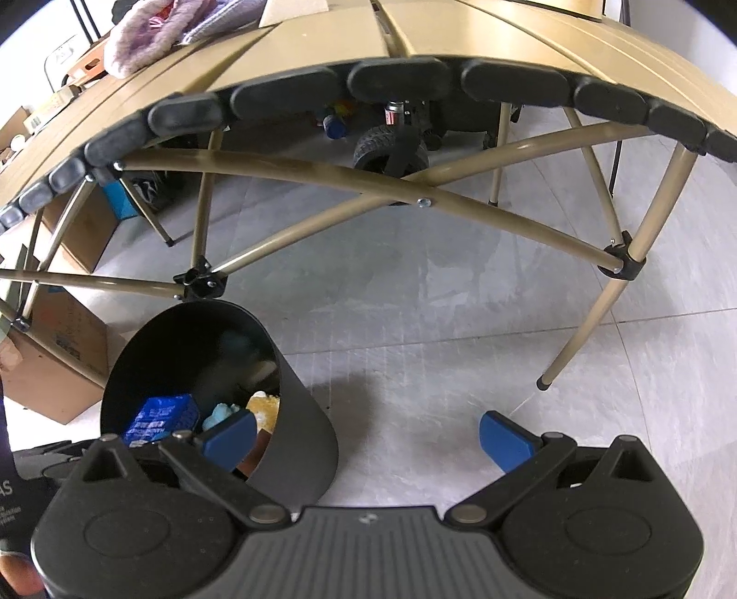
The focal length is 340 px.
(1) Using depth, how far is the spot at pixel column 193, row 303 from the spot at pixel column 436, row 291?
Options: 43 cm | 30 cm | 20 cm
Solution: 43 cm
(2) What's the distance from my viewpoint to the spot at pixel column 571, row 165?
Options: 142 cm | 78 cm
Solution: 78 cm
(3) Of the spot at pixel column 193, row 303 and the spot at pixel column 518, row 332, which lies nearer to the camera?
Options: the spot at pixel column 193, row 303 | the spot at pixel column 518, row 332
Solution: the spot at pixel column 193, row 303
(4) What is the direct line distance between the spot at pixel column 486, row 195 and the spot at pixel column 355, row 408?
Options: 57 cm | 154 cm | 35 cm | 94 cm
Solution: 57 cm
(5) The spot at pixel column 355, row 408 is how far from the camera?
Options: 53 cm | 37 cm
Solution: 53 cm
